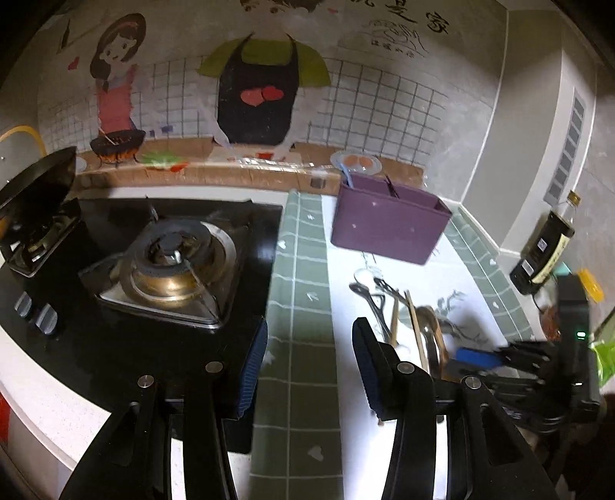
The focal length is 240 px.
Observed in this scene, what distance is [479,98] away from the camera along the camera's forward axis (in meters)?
0.347

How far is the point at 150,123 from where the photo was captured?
1.290 ft

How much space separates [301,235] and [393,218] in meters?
0.153

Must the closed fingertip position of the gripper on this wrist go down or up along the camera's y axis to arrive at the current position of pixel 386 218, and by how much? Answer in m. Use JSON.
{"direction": "up", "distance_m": 0.098}

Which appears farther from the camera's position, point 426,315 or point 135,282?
point 426,315

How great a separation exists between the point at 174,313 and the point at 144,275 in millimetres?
68

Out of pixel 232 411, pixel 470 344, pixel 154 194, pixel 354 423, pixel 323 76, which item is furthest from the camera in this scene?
pixel 154 194

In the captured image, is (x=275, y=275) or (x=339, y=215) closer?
(x=275, y=275)

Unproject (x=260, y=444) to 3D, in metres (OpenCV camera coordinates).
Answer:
(-0.042, 0.161, 0.156)

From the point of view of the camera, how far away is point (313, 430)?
176 mm

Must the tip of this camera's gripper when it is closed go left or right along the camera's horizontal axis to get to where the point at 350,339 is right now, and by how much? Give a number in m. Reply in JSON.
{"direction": "right", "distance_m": 0.049}

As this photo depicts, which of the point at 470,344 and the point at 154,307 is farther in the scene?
the point at 470,344

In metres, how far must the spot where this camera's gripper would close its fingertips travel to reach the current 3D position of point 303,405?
0.122

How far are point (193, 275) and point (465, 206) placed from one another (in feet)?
2.089

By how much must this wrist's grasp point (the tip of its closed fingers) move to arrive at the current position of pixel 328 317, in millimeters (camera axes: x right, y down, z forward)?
(24, 35, 152)

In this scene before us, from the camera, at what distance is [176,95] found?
362 millimetres

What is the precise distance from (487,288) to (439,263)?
0.120m

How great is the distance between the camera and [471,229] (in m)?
0.470

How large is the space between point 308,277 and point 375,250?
13.1 centimetres

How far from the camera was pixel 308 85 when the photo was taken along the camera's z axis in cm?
37.5

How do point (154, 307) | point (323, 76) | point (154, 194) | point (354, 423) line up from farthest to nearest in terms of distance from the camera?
point (154, 194) → point (323, 76) → point (154, 307) → point (354, 423)

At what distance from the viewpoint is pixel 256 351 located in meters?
0.092

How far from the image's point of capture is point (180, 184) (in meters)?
0.488

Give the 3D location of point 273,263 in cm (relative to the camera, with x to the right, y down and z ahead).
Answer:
(-4.9, 0.5, 33.4)

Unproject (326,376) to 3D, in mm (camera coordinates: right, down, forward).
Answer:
(18, 120, 223)

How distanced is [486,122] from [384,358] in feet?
2.076

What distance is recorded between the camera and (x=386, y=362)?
0.080 metres
